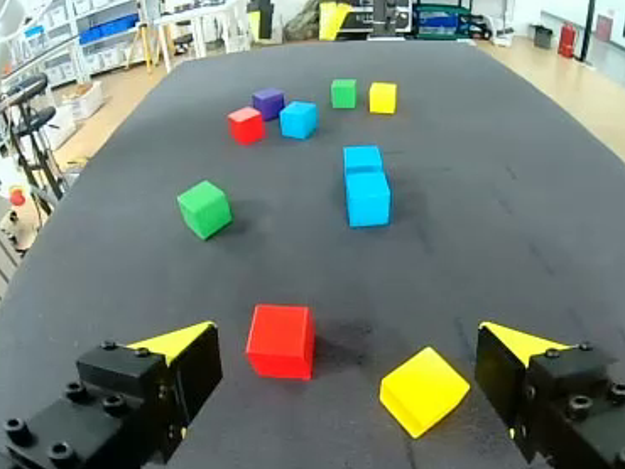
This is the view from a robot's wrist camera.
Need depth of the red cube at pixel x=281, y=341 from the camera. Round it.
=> 7 inches
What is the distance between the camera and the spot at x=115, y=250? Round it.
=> 11 inches
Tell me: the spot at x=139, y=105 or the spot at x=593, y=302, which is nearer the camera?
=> The spot at x=593, y=302
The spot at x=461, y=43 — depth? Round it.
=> 27 inches
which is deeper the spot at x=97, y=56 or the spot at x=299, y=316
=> The spot at x=97, y=56
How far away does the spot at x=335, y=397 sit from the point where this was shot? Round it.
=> 7 inches
